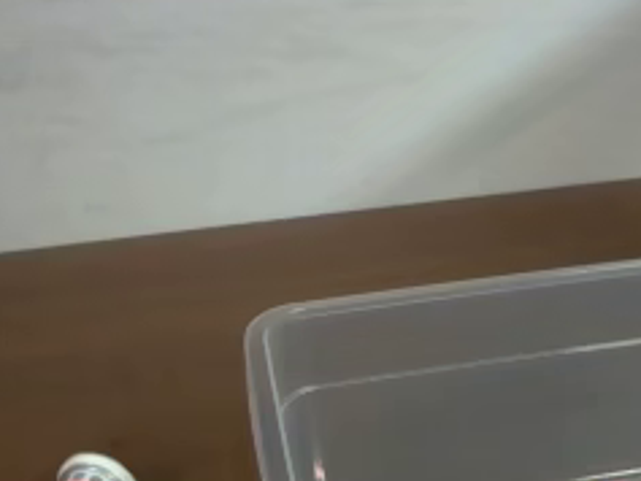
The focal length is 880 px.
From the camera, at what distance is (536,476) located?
357 millimetres

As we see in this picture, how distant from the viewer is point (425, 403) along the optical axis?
13.14 inches

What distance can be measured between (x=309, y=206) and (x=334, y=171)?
3.1cm

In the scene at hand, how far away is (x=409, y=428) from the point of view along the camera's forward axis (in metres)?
0.337

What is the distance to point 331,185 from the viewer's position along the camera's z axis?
64.4cm

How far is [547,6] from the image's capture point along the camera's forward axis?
0.618 m

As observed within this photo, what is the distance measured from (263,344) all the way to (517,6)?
1.338 feet

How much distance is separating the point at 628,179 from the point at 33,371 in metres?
0.456

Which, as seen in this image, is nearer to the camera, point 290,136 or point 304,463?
point 304,463

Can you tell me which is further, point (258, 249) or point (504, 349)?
point (258, 249)

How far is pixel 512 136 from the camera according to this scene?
2.136 ft

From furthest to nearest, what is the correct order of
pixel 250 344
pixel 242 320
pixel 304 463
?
pixel 242 320, pixel 304 463, pixel 250 344

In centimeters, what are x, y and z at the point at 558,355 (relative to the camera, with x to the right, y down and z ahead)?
(9.2, 4.4, 33.4)

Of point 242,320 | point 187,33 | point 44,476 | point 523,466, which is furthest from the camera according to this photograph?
point 187,33

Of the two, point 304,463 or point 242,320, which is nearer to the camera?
point 304,463

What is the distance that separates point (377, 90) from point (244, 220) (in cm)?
13.2

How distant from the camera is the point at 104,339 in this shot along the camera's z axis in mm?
500

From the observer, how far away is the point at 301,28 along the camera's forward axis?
598 mm

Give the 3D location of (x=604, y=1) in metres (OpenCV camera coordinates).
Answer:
(0.198, -0.165, 0.623)

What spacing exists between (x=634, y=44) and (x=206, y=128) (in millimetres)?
310

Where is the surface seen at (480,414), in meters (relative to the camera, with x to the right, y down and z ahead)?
(0.063, 0.069, 0.340)

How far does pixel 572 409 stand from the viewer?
0.345 m

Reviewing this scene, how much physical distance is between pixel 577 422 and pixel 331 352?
0.360 feet
